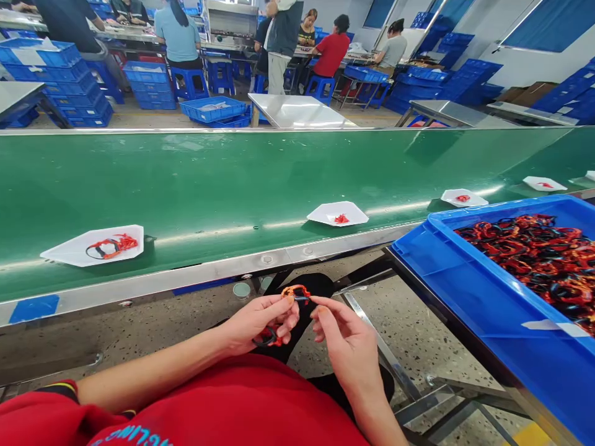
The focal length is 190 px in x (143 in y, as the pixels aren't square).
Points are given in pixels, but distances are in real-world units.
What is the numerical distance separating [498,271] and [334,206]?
273 millimetres

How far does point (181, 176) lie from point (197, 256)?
11.63 inches

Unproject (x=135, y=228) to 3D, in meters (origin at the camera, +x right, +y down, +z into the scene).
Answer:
(-0.280, 0.013, 0.301)

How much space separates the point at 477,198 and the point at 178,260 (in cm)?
79.2

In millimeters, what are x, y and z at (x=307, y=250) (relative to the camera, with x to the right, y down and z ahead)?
(17, 68, 363)

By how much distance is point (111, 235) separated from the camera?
11.31 inches

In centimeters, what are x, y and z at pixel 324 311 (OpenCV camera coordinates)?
(3.5, 15.4, 26.0)

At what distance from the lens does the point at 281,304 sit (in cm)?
26.3

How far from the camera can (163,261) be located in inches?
11.83

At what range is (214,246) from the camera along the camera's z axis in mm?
335

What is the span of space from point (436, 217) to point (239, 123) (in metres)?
2.528

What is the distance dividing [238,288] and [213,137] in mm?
765

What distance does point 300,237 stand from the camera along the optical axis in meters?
0.395

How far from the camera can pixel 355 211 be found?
1.493ft

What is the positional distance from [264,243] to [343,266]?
0.963 meters

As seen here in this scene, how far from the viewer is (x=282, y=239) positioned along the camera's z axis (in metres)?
0.379

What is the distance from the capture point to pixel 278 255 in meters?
0.343

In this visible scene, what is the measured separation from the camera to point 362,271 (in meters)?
0.539
